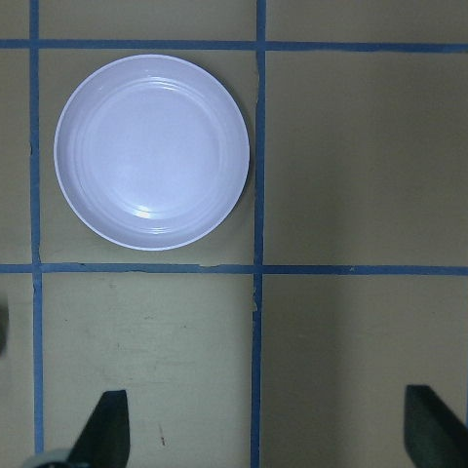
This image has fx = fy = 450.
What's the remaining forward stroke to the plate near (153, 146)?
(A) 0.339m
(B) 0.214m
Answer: A
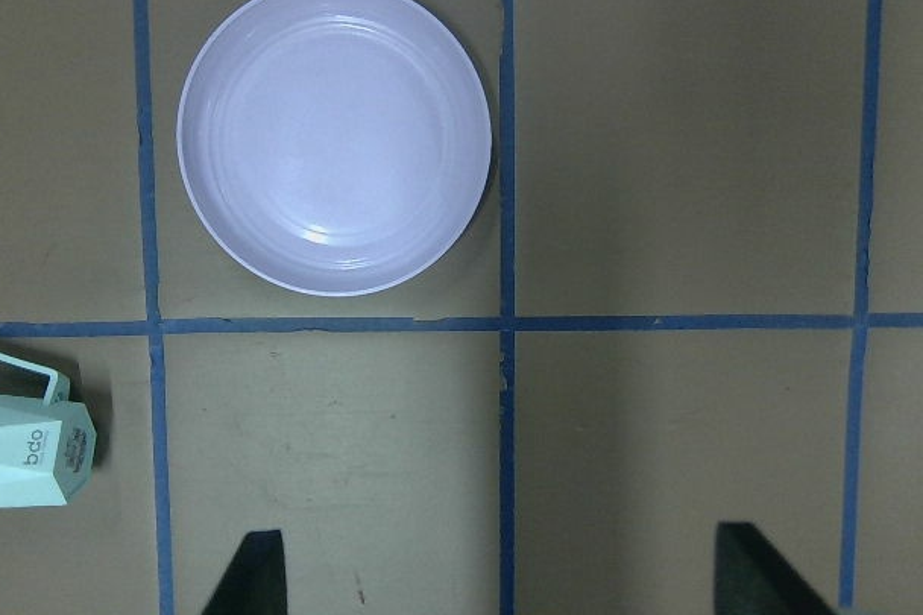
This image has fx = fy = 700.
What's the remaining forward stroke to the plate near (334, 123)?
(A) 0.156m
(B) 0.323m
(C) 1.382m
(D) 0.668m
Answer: B
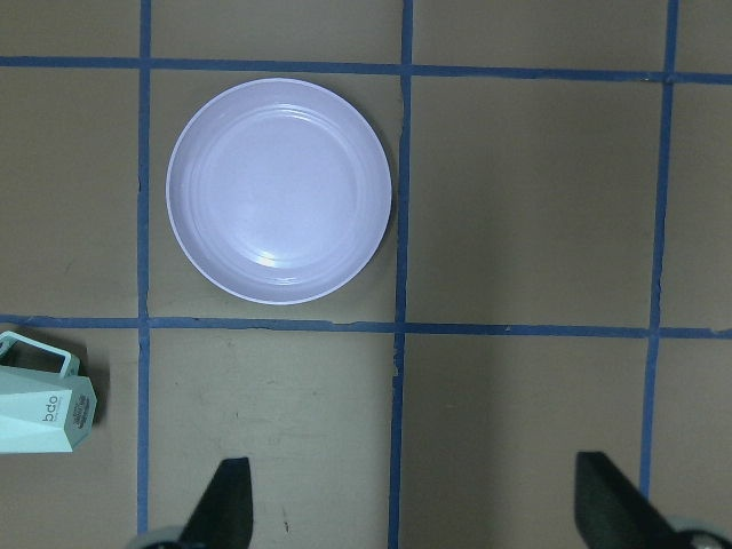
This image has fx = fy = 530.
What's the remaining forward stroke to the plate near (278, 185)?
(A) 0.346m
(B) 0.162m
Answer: A
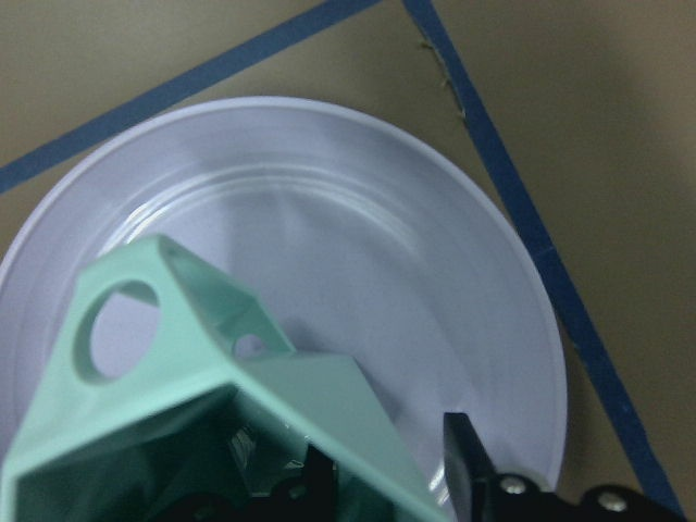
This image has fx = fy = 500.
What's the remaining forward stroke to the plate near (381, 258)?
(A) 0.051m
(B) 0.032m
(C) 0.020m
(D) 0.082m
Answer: B
